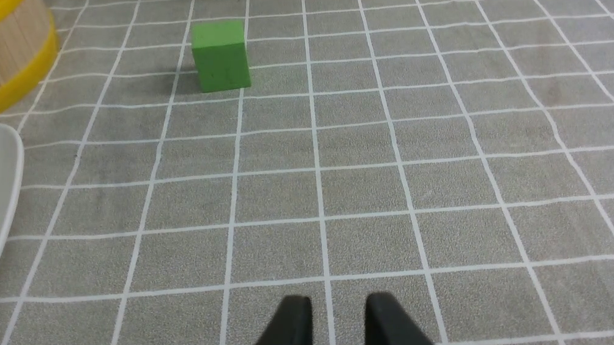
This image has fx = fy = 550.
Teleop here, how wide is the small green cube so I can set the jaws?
33 mm
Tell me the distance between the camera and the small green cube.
That's 354 mm.
